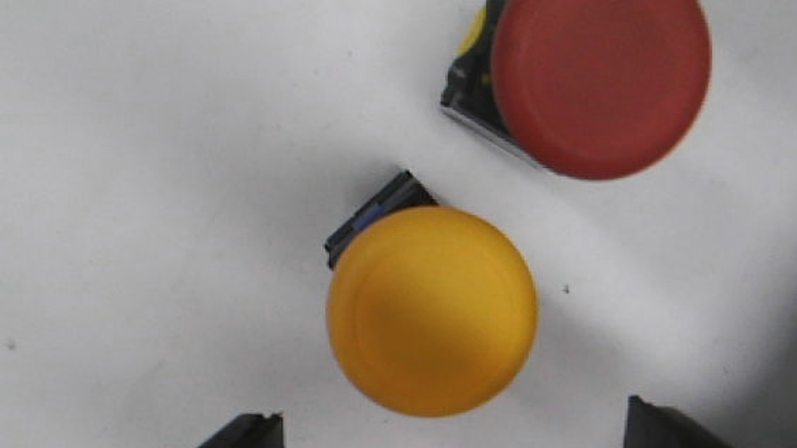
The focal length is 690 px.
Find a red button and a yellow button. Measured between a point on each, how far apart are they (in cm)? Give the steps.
Red button: at (599, 77), depth ≈ 11.9 cm
Yellow button: at (433, 311), depth ≈ 12.4 cm
Gap across the image ≈ 4.9 cm
Depth gap = 12.4 - 11.9 = 0.5 cm
Distance = √(gap across the image² + depth gap²) = √(4.9² + 0.5²) = 4.9 cm
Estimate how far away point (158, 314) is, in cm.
19.4
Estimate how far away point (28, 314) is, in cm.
19.0
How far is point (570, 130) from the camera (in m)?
0.120
